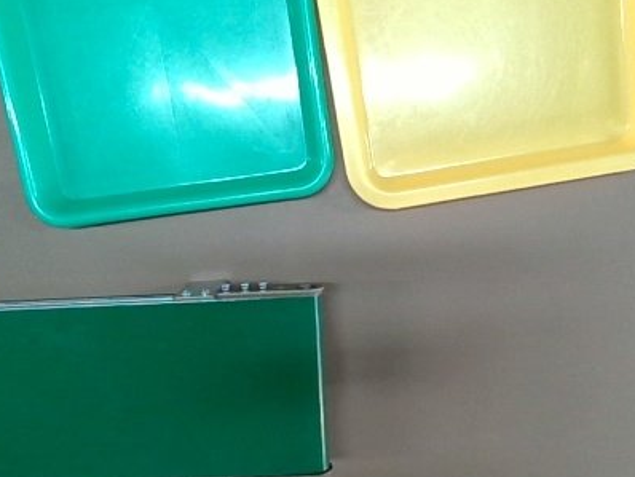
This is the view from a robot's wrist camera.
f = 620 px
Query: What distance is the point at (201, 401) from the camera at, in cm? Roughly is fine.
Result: About 48 cm from the camera.
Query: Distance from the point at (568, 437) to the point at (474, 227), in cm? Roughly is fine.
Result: Somewhere around 22 cm.
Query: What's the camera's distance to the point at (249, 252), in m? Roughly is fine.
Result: I'd estimate 0.54 m.
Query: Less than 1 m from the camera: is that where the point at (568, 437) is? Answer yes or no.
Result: yes
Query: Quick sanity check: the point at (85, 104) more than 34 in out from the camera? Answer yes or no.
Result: no
